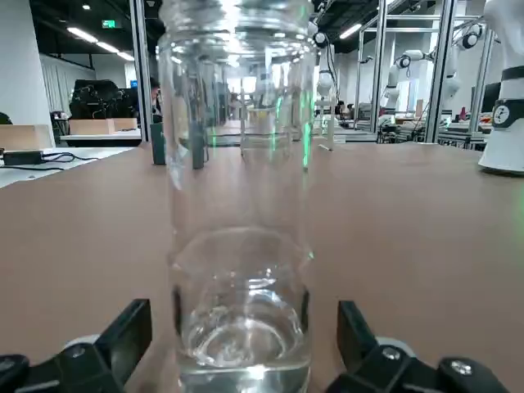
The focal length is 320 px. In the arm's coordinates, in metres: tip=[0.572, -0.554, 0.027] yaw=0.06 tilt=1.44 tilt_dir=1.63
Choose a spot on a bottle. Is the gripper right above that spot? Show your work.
Bottle: pixel (242, 55)
Going straight down, the gripper lands at: (248, 361)
Offset right in the picture ≈ 0.003 m
Offset up in the picture ≈ -0.028 m (measured parallel to the ground, though from here the point appears above the landing spot)
Picture right, in the arm's axes = (cos(yaw), sin(yaw)) = (cos(0.06), sin(0.06)) = (0.998, 0.060)
Picture up, in the arm's axes = (-sin(yaw), cos(yaw)) = (-0.060, 0.998)
Move = offset right · picture right + offset up · picture up = 0.003 · (0.998, 0.060) + (-0.028) · (-0.060, 0.998) = (0.005, -0.028) m
Target = tip + move = (0.572, -0.554) + (0.005, -0.028) = (0.577, -0.582) m
Distance to move = √(0.005² + (-0.028)²) = 0.028 m
Lined up (within 0.02 m)? 0.028 ≥ 0.02, so no
